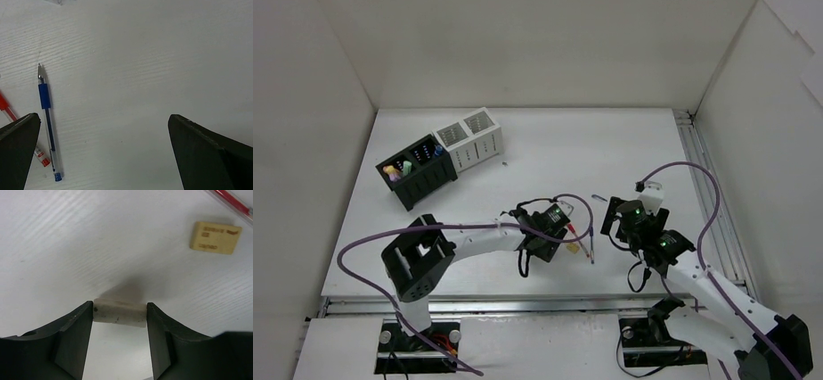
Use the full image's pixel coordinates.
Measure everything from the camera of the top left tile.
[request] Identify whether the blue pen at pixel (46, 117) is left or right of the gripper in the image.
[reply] left
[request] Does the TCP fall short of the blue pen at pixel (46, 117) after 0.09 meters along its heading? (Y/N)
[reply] N
